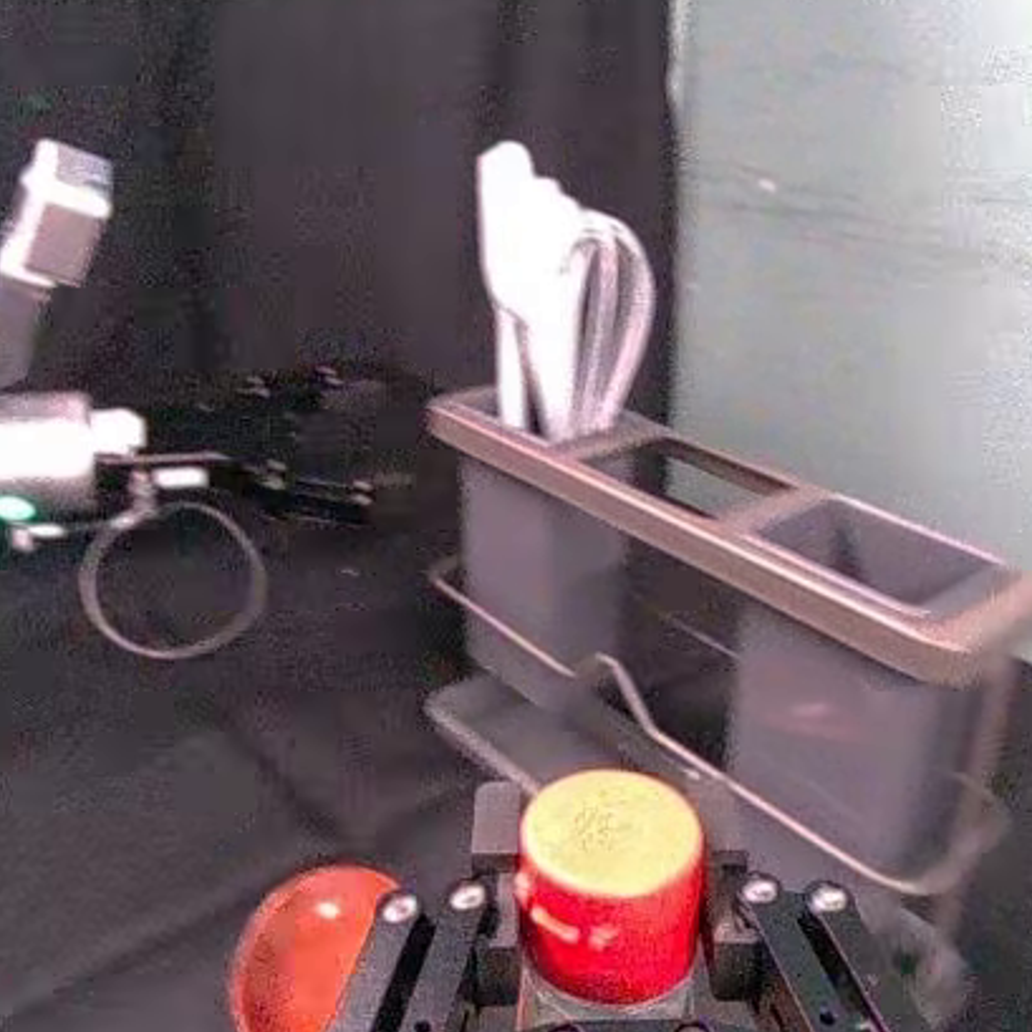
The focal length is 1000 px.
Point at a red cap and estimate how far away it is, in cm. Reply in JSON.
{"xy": [606, 884], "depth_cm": 11.2}
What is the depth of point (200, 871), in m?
0.389
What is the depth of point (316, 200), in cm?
91.3
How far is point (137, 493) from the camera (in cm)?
46.8
